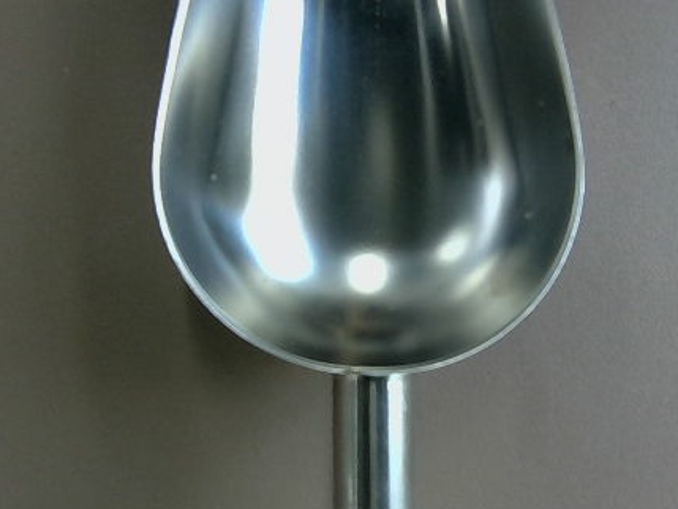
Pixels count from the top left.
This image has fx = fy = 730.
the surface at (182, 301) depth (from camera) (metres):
0.206
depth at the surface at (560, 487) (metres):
0.209
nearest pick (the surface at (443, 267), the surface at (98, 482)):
surface at (443, 267)
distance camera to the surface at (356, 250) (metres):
0.178
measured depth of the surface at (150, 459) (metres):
0.206
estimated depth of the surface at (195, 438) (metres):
0.206
